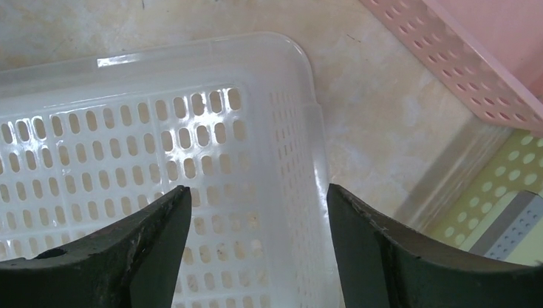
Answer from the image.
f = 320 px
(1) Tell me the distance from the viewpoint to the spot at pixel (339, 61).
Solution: 254 mm
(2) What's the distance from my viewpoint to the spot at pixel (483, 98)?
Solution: 219 mm
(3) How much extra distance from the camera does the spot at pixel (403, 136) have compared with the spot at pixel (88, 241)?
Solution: 179 mm
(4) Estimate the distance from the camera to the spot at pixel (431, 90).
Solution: 256 mm
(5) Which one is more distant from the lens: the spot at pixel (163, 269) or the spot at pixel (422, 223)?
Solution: the spot at pixel (422, 223)
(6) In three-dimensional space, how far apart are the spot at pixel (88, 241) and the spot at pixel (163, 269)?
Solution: 31 mm
